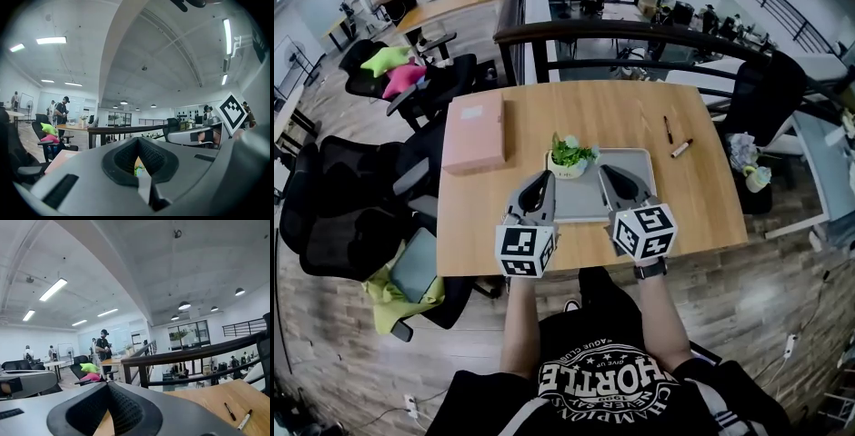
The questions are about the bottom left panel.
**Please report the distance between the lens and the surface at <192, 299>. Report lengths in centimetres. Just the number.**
634.3

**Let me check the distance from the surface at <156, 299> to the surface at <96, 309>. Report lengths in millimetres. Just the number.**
3703

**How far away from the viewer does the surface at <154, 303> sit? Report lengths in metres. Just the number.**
6.155

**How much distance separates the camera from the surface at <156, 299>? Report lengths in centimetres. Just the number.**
571.6

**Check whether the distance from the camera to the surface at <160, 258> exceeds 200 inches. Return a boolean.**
false

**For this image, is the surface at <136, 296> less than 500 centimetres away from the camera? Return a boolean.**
true

